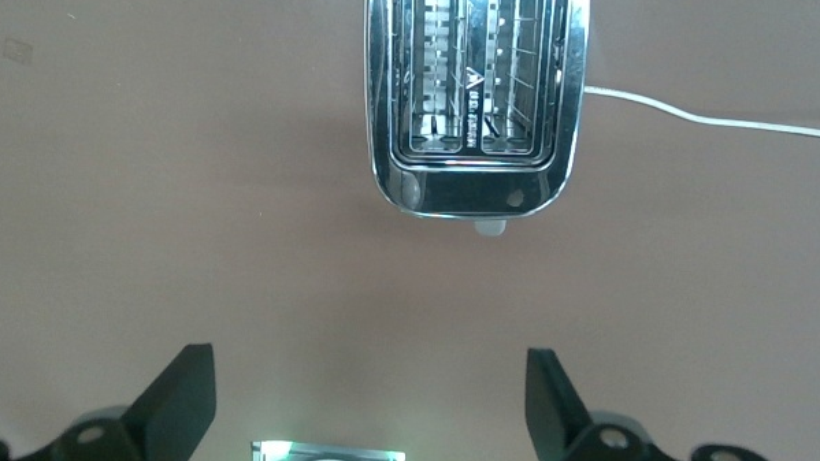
Operator: vertical gripper-frame offset to the toaster?
Robot: Up 127 millimeters.
Operator: Left/right offset of the toaster with respect to the end effector?
Robot: Right 61 millimeters.
Operator: What's the along-axis gap between the gripper tips and the toaster?
Robot: 221 millimeters.
